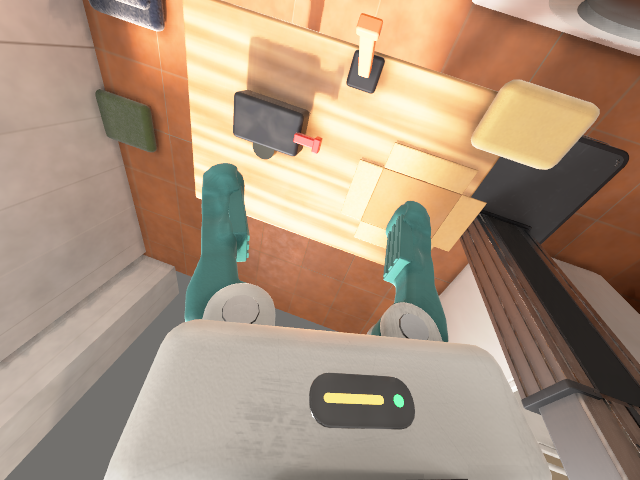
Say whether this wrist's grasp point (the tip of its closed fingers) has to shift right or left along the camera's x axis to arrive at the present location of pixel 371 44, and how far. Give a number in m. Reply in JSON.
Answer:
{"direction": "right", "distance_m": 0.059}

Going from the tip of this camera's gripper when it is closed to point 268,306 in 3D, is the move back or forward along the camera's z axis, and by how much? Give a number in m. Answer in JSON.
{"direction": "back", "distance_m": 0.055}

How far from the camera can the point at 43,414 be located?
1309 mm

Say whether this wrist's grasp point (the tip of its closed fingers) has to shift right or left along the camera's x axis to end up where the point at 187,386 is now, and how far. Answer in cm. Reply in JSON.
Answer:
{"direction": "left", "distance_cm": 2.1}

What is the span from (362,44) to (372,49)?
14 millimetres

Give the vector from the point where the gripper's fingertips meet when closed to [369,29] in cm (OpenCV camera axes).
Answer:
(5.2, -20.3, 13.8)

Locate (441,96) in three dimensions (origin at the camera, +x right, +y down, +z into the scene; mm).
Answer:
(197, -233, 398)

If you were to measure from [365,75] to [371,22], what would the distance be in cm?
12.3

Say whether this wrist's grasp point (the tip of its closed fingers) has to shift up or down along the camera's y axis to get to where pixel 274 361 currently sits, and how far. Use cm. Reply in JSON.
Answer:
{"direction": "down", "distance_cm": 4.1}

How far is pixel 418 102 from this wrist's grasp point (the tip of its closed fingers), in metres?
0.393

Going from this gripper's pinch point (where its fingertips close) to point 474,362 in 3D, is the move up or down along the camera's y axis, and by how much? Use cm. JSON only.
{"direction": "down", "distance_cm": 4.6}

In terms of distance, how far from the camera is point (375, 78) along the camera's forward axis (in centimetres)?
38.7

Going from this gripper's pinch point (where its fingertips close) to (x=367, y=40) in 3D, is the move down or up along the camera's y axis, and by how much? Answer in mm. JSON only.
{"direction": "up", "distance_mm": 207}

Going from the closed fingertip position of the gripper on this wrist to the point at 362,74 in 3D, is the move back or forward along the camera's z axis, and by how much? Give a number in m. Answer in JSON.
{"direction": "forward", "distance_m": 0.255}

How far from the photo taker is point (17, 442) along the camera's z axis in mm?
1222

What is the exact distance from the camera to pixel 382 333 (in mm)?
72

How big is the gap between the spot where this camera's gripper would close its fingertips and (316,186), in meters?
0.430

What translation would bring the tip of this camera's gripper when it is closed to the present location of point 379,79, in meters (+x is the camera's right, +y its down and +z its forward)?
(0.098, -0.246, 0.283)

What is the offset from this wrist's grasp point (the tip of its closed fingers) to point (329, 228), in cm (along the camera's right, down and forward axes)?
(2.2, -0.9, 47.4)

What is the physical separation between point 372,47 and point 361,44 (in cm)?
1.4
